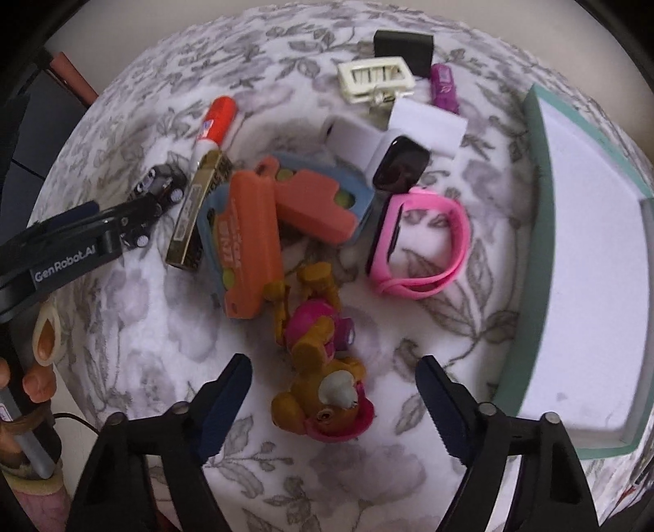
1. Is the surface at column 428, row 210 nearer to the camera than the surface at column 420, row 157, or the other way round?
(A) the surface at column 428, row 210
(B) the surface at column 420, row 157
(B)
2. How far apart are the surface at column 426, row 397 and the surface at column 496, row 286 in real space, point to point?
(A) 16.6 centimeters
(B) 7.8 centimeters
(B)
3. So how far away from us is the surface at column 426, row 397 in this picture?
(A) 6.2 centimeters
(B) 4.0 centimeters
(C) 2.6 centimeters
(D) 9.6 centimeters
(D)
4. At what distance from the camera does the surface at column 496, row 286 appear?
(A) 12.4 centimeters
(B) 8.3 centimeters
(A)
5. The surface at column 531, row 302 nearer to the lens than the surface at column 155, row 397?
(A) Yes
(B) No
(A)
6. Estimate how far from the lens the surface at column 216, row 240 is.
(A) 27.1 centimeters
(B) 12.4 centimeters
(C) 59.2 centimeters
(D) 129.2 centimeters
(B)
